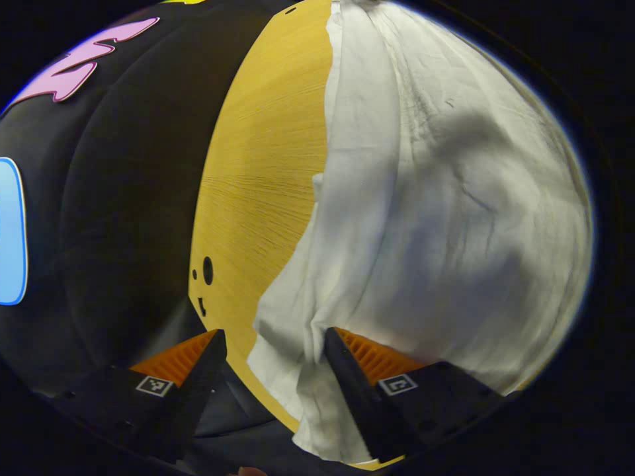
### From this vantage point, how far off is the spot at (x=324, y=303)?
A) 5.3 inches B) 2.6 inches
A) 5.3 inches

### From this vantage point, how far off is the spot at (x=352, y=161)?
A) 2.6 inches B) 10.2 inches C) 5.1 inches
C) 5.1 inches

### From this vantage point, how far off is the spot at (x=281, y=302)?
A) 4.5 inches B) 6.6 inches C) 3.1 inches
B) 6.6 inches

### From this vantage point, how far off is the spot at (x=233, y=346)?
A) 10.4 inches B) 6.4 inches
A) 10.4 inches

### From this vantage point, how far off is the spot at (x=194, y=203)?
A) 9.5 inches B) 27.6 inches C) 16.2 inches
C) 16.2 inches

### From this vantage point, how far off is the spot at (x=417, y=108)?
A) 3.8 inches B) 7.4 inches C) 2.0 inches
A) 3.8 inches

